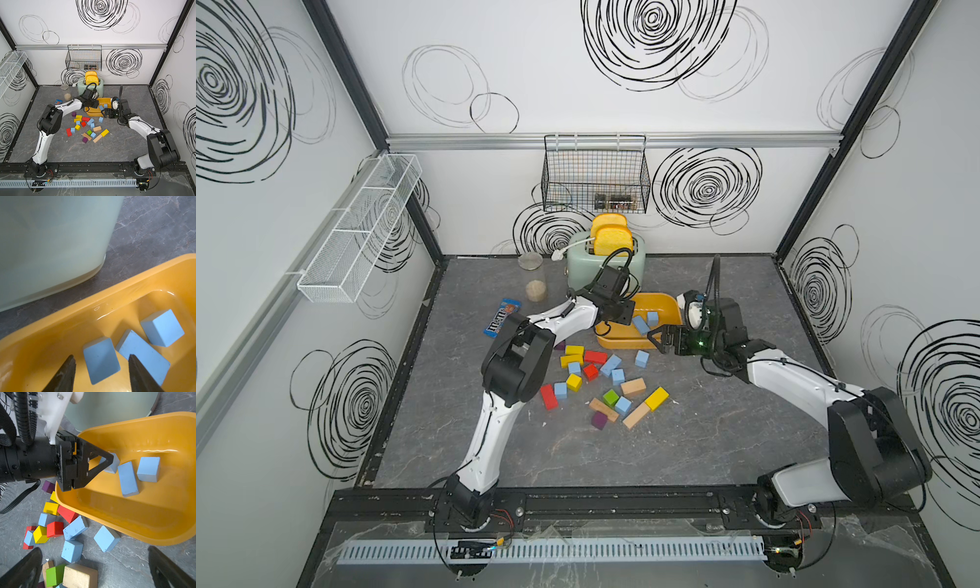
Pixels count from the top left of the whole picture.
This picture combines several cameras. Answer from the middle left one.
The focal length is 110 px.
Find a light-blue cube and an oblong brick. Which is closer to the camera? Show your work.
Light-blue cube: at (101, 363), depth ≈ 10.3 cm
Oblong brick: at (142, 355), depth ≈ 12.5 cm
Depths: 10.3 < 12.5
Answer: light-blue cube
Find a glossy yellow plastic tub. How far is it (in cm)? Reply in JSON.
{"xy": [132, 280], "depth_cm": 9.0}
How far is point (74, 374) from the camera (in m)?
0.091
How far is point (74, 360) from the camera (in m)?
0.090
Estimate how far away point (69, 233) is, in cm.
6.3
